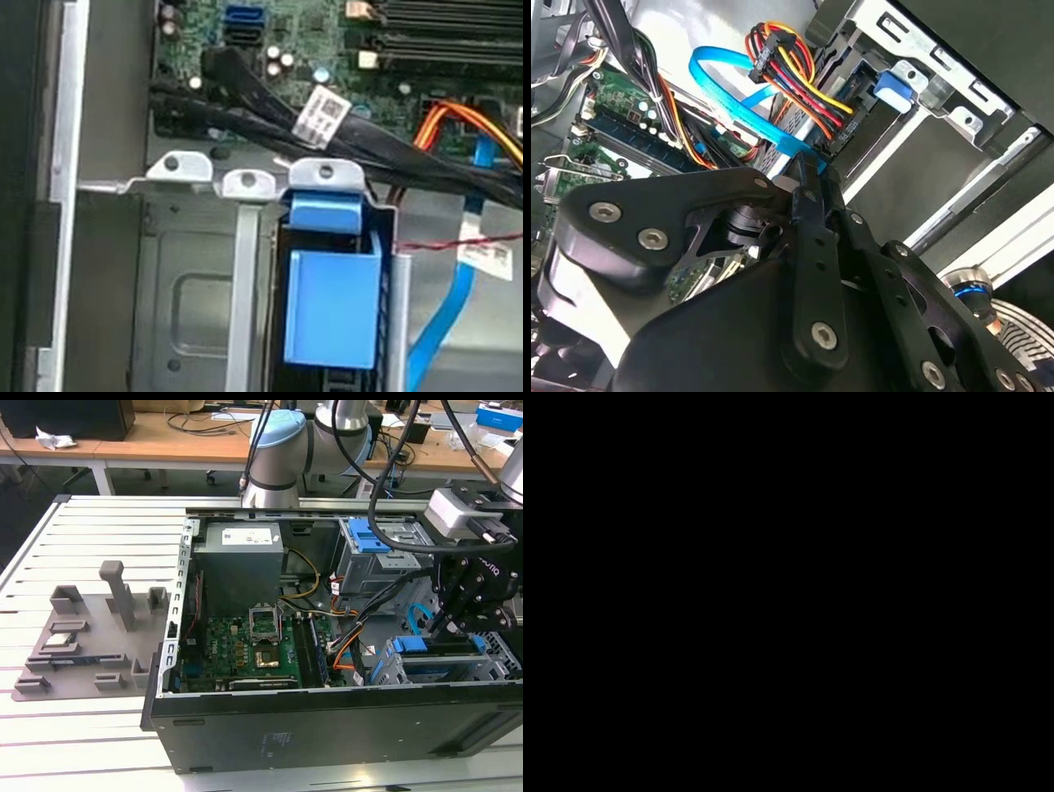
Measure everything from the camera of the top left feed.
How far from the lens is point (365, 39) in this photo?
289 millimetres

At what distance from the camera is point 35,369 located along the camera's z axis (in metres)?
0.163

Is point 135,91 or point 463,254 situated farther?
point 135,91

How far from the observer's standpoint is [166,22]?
0.303 meters

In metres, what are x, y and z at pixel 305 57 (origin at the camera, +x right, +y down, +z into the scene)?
(0.019, -0.059, 0.306)

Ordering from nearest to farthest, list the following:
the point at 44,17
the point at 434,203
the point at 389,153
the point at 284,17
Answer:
the point at 44,17 < the point at 389,153 < the point at 434,203 < the point at 284,17

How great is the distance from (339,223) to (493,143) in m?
0.124

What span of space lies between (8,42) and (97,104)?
0.077 meters

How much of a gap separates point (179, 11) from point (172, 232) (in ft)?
0.317

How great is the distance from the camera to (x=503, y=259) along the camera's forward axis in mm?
261

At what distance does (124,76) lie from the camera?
0.879 feet

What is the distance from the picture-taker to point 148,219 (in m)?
0.327

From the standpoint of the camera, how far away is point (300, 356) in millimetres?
168

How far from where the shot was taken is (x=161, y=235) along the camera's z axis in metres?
0.328

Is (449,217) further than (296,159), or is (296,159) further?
(449,217)

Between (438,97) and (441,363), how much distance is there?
0.121 metres

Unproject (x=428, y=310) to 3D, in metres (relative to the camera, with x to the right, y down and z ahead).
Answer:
(0.074, 0.051, 0.319)

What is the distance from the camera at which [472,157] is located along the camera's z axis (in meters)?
0.280

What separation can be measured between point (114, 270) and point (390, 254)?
0.139 meters

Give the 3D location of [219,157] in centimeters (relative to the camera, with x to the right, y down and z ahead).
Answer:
(-1.8, -1.7, 32.1)

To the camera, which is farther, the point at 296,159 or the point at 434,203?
the point at 434,203

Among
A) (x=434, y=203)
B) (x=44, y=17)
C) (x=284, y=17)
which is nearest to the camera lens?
(x=44, y=17)

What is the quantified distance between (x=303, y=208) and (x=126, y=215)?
0.507 feet
